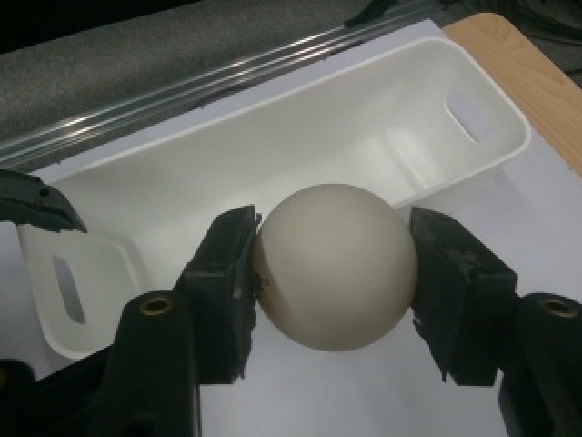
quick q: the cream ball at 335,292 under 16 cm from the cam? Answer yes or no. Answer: yes
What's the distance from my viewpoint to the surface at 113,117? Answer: around 113.2 cm
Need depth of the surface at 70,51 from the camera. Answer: around 121.9 cm
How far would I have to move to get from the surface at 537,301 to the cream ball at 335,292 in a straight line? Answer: around 3.6 cm
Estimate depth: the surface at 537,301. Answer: around 6.9 cm
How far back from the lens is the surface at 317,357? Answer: around 26.4 cm
